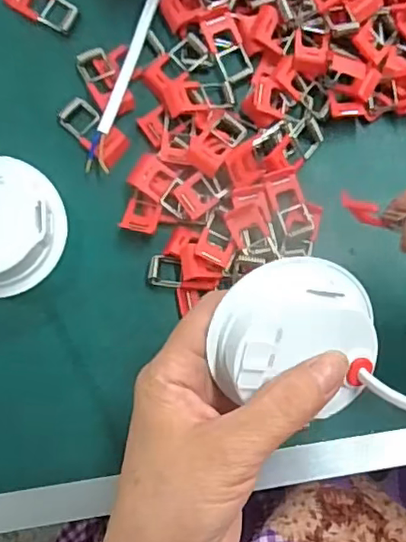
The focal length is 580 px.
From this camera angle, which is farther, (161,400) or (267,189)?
(267,189)

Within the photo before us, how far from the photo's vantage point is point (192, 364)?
23.2cm

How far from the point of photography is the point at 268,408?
20.7cm

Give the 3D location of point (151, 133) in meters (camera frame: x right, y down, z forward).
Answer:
(-0.025, -0.070, 0.331)

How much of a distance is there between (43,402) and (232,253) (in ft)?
0.42

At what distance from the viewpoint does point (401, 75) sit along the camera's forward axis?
1.039ft

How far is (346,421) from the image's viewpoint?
0.961 feet

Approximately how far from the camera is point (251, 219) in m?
0.31

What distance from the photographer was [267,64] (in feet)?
1.09

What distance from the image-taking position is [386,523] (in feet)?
1.03

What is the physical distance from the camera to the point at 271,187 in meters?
0.31

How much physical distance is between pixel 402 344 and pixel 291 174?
0.11 metres

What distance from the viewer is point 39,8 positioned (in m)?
0.35

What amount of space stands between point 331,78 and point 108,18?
124 mm

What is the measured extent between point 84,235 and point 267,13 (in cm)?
15.1

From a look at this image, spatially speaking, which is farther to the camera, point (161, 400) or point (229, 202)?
point (229, 202)

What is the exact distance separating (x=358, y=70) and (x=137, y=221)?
0.457ft

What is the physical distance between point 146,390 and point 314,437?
0.11 meters

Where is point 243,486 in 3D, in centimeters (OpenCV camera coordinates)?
(1.4, 7.9, 20.2)

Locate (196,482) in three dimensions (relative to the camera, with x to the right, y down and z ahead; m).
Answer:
(-0.002, 0.076, 0.200)
